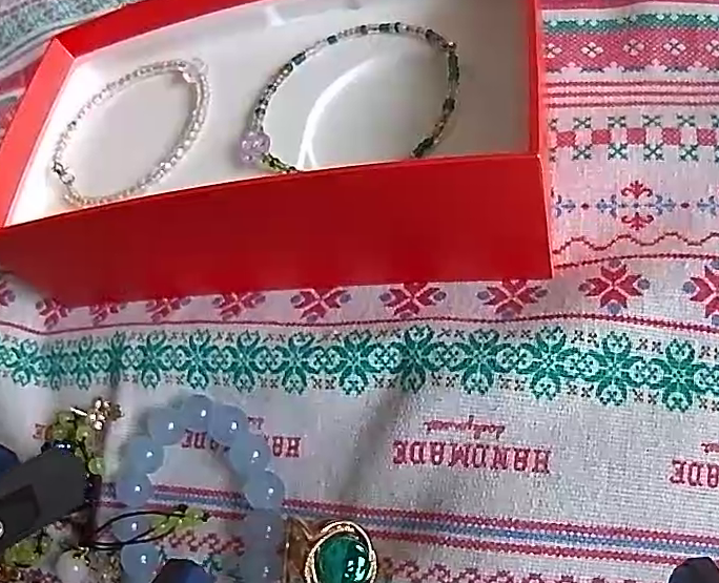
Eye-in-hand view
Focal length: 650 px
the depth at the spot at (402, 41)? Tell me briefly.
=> The spot at (402, 41) sits 189 mm from the camera.
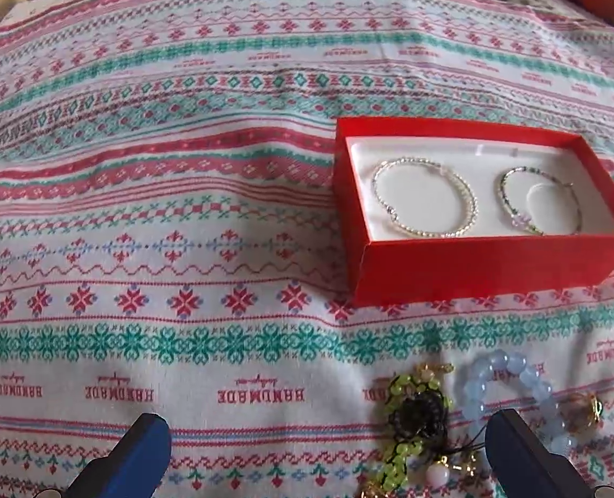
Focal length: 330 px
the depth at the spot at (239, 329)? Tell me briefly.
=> The spot at (239, 329) sits 190 mm from the camera.
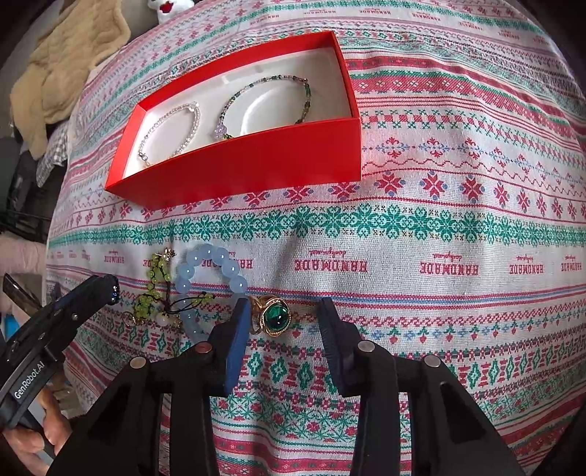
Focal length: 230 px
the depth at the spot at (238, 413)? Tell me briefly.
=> The spot at (238, 413) sits 119 mm from the camera.
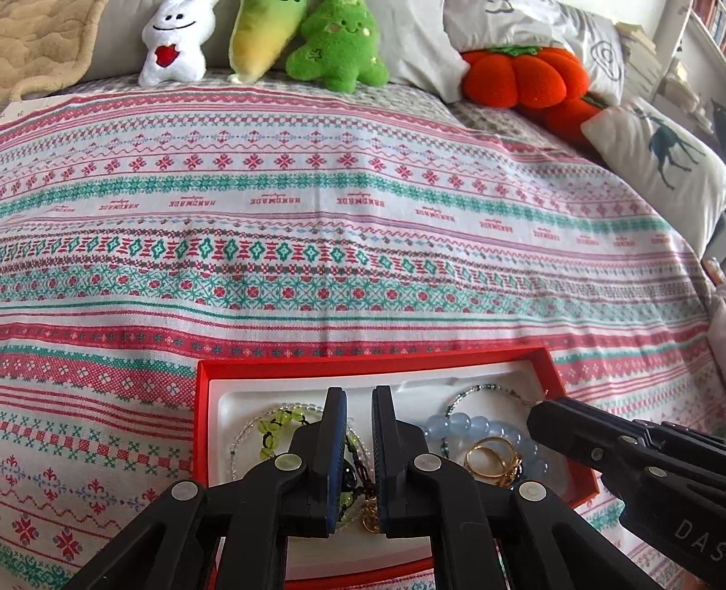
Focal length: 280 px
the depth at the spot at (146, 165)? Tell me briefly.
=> The spot at (146, 165) sits 247 mm from the camera.
